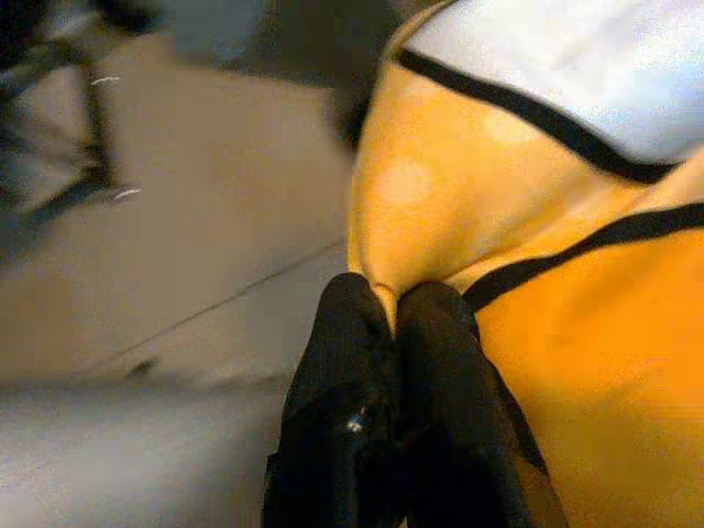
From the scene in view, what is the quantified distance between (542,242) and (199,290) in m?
0.822

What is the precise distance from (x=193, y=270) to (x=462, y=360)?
2.775ft

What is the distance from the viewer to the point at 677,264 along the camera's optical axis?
0.290 feet

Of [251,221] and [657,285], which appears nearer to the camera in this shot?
[657,285]

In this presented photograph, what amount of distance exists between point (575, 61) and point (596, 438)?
69 millimetres

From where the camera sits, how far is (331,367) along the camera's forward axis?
0.213 feet

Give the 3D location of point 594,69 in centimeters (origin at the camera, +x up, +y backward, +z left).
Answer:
(3.5, -8.1, -4.4)

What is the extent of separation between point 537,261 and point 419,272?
28mm

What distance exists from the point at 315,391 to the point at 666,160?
0.079 meters

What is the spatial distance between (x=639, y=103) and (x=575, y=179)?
0.66 inches

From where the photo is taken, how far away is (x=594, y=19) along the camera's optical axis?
8.2 cm

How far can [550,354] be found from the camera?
91 millimetres

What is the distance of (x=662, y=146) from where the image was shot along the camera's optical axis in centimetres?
8.5

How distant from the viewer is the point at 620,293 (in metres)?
0.090

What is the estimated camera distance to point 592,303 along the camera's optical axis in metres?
0.091

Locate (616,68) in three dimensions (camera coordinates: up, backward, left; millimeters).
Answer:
(35, -80, -48)

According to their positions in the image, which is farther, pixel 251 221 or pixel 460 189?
pixel 251 221

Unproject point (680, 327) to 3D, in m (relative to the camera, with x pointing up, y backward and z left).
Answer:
(-0.012, -0.083, -0.061)

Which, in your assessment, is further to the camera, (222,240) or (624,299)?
(222,240)

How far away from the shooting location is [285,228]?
814mm

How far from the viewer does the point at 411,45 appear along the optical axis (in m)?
0.096
